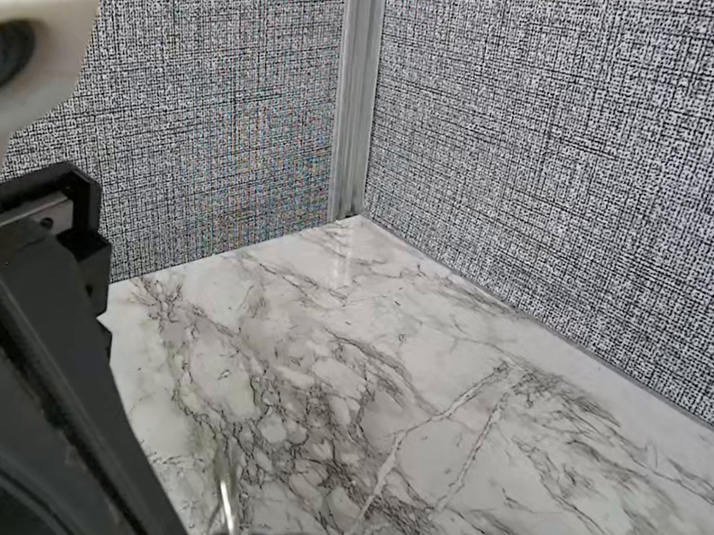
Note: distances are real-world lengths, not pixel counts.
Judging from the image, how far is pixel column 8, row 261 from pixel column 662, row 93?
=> 602 mm
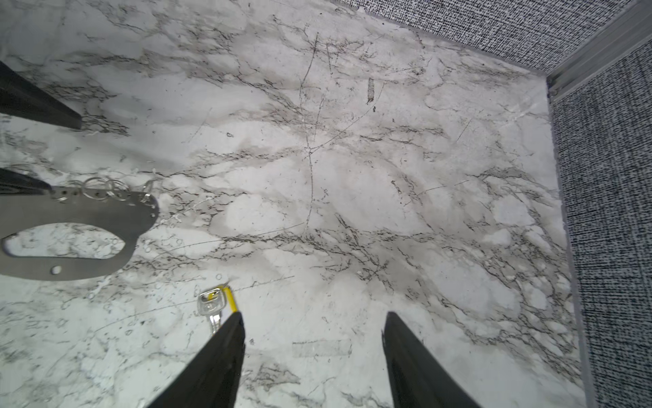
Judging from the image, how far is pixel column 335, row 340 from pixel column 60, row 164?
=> 335 mm
